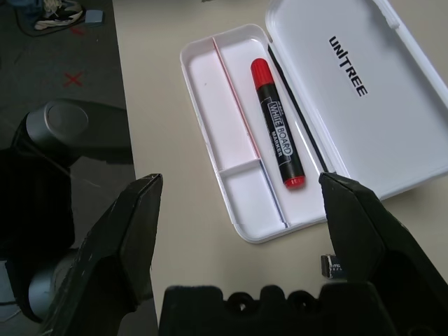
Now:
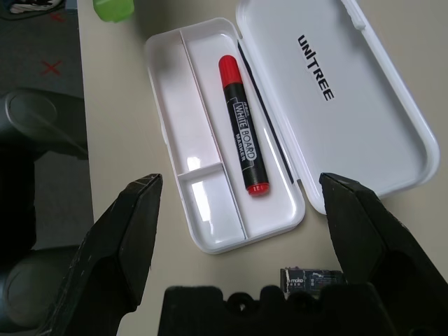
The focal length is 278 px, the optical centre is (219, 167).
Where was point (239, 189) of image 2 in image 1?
[276, 183]
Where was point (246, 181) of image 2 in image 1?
[284, 175]
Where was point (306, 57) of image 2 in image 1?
[338, 56]
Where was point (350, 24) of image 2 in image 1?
[384, 24]
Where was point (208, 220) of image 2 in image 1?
[250, 212]
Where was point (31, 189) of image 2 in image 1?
[69, 192]
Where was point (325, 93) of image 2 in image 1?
[358, 89]
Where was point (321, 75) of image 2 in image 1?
[354, 73]
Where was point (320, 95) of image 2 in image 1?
[353, 91]
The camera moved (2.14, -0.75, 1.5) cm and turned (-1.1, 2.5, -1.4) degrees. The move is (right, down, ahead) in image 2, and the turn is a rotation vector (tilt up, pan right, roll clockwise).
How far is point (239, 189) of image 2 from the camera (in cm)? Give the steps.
Same point in image 1: (276, 183)
Lens distortion: small
Corrected for the turn = (276, 183) rotated by (1.1, -2.5, 1.4) degrees = (263, 179)
Parallax in x = 263 - 239 = 24 px
Pixels from centre = 263 - 219 = 44 px
Depth = (focal length * move right - pixels from centre * move ahead) / parallax = (278 * 2.14 - 44 * 1.5) / 24 = (594.92 - 66) / 24 = 528.92 / 24 = 22.0 cm
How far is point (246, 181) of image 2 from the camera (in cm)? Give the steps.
Same point in image 1: (284, 175)
Lens distortion: small
Corrected for the turn = (284, 175) rotated by (1.1, -2.5, 1.4) degrees = (271, 171)
Parallax in x = 271 - 246 = 25 px
Pixels from centre = 271 - 219 = 52 px
Depth = (focal length * move right - pixels from centre * move ahead) / parallax = (278 * 2.14 - 52 * 1.5) / 25 = (594.92 - 78) / 25 = 516.92 / 25 = 20.7 cm
